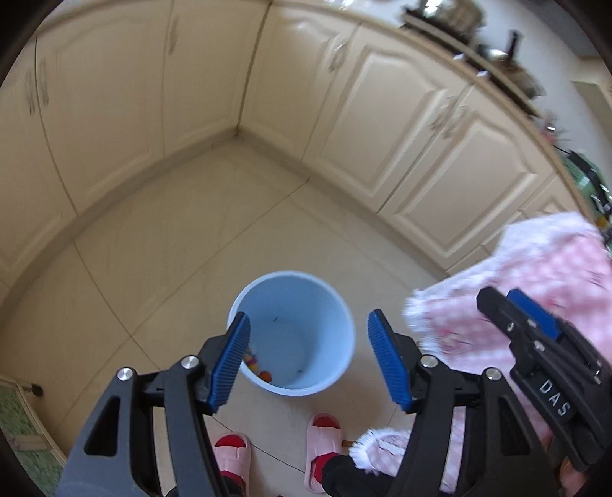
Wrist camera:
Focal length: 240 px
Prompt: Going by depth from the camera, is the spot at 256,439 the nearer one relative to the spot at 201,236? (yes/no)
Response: yes

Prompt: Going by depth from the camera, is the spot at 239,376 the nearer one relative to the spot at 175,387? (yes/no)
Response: no

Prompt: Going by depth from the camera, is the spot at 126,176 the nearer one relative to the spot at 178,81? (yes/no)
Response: no

